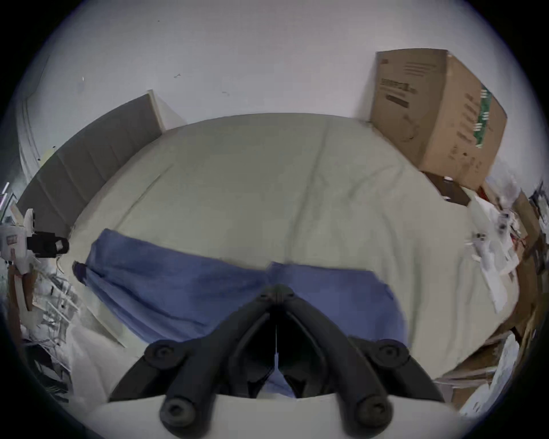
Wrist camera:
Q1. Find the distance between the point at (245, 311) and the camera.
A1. 7.2 cm

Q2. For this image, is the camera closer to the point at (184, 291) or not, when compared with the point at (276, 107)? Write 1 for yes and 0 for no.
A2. 1

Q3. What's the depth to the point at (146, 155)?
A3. 64.4 cm

